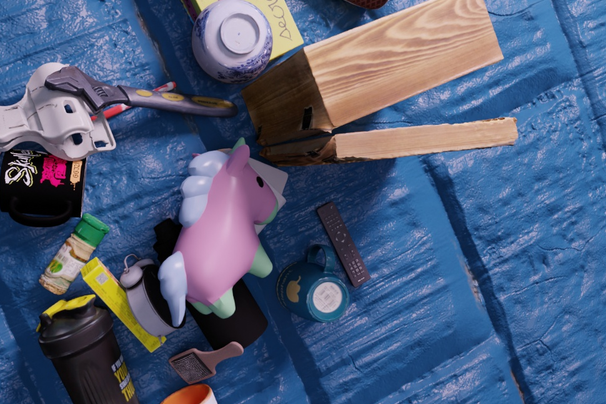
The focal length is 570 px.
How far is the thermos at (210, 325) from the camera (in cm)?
79.4
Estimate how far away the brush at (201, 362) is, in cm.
78.3
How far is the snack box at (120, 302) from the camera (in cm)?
77.4
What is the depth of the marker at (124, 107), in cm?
80.4
